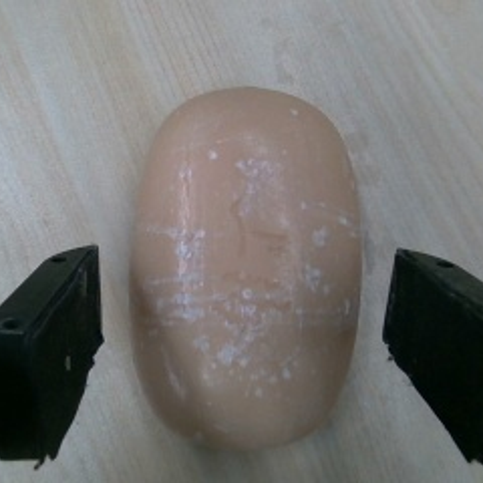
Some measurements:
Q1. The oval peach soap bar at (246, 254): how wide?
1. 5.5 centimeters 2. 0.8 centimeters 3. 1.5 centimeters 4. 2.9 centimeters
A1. 1.

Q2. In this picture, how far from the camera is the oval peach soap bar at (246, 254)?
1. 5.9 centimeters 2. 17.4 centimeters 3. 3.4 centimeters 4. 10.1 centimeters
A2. 4.

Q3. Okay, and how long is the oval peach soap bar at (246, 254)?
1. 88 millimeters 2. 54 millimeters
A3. 1.

